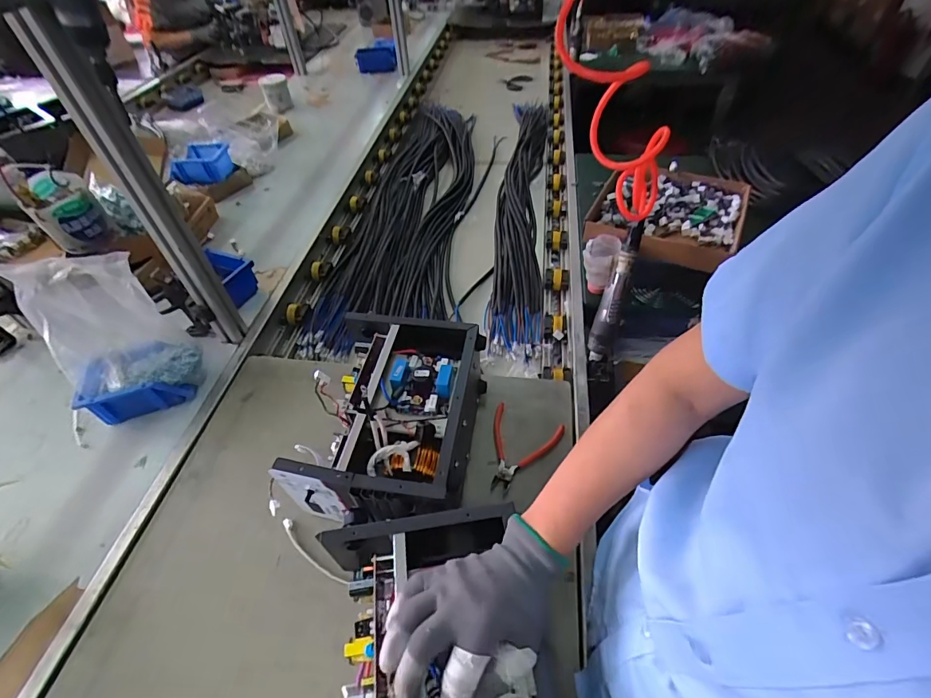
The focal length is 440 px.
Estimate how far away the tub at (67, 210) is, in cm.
50.5
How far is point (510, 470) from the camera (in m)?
0.67
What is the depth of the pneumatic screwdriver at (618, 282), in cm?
73.7
